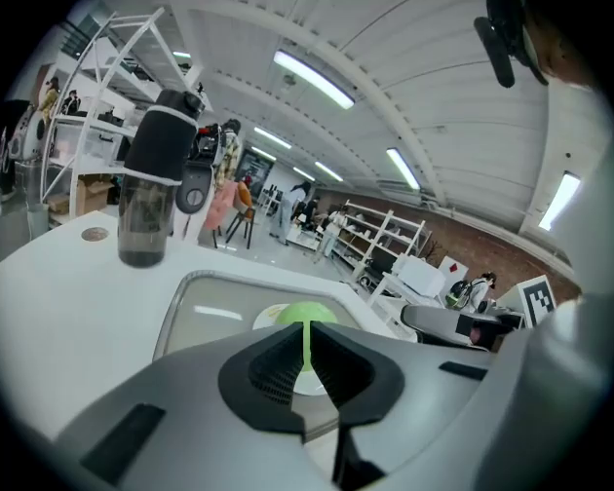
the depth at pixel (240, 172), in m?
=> 4.94 m.
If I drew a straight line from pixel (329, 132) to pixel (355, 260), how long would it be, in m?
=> 3.52 m.
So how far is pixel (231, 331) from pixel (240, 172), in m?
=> 6.05 m.
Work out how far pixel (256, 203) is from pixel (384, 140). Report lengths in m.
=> 4.65 m.
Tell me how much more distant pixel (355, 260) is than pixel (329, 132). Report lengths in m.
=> 1.11 m.
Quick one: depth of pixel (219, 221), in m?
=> 1.69 m.
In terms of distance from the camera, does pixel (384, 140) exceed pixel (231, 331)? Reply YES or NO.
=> YES.
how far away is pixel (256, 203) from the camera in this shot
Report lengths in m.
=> 5.44 m.
